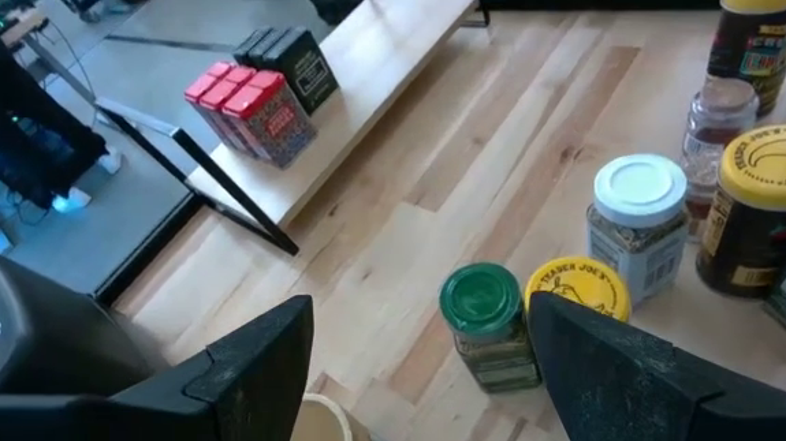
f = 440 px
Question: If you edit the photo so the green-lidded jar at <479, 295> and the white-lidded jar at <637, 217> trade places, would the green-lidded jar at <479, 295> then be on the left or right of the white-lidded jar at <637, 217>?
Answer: right

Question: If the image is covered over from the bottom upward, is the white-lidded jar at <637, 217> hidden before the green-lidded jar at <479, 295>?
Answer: no

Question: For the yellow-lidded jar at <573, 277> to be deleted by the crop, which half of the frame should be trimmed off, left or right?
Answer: right

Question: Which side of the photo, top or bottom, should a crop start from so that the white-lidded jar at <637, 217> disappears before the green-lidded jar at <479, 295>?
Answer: top

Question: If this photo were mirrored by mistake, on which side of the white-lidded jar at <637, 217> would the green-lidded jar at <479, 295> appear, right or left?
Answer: right

